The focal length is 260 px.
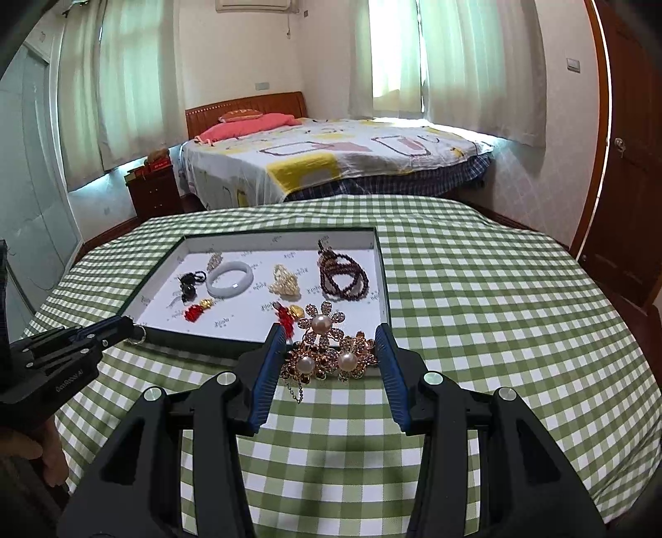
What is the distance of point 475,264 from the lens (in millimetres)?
339

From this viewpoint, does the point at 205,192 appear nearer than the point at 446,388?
No

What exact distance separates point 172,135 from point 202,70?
77.0cm

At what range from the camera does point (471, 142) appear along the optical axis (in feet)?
4.024

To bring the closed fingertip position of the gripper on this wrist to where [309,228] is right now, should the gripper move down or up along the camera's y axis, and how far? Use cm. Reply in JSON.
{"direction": "up", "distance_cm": 9.4}

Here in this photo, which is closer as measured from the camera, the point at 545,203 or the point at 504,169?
the point at 545,203

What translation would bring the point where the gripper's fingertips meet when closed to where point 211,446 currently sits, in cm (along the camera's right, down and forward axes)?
(-3.1, 0.9, -8.2)

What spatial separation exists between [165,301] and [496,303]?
0.447 metres

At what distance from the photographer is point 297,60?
2.269 metres

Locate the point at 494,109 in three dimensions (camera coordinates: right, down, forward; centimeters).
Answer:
(97.9, -94.8, 107.6)

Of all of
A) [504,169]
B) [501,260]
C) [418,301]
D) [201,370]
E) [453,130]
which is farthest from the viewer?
[453,130]

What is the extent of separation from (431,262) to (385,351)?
28.2 cm

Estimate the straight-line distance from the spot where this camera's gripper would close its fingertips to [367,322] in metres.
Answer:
0.144

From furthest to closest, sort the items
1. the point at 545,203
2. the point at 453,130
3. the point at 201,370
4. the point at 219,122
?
the point at 219,122, the point at 453,130, the point at 545,203, the point at 201,370

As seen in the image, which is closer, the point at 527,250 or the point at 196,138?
the point at 527,250

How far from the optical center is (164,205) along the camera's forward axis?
1.864 metres

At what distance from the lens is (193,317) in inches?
10.86

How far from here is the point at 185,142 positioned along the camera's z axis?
192.7 centimetres

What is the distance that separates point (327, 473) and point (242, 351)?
13.2 cm

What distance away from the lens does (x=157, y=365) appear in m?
0.222

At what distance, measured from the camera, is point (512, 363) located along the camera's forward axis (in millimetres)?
199

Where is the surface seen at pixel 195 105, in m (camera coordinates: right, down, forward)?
(-1.361, -1.612, 1.904)

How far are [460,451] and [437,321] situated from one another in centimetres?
23.1

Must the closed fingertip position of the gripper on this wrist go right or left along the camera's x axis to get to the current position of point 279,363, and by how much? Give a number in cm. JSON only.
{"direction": "left", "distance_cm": 2.3}

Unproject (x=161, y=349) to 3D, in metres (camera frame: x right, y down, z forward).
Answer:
(-0.201, 0.097, 0.241)

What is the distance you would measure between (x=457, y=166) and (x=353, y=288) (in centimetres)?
115.2

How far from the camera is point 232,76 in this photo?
78.09 inches
